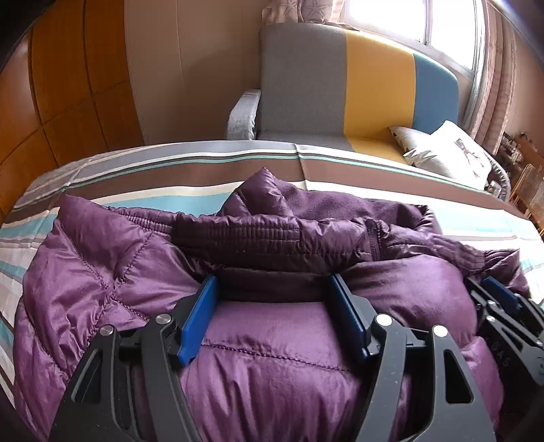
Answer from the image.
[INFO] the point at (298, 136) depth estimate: 76.6 cm
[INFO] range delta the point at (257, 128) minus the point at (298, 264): 70.0 cm
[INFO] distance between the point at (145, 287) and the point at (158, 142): 145.3 cm
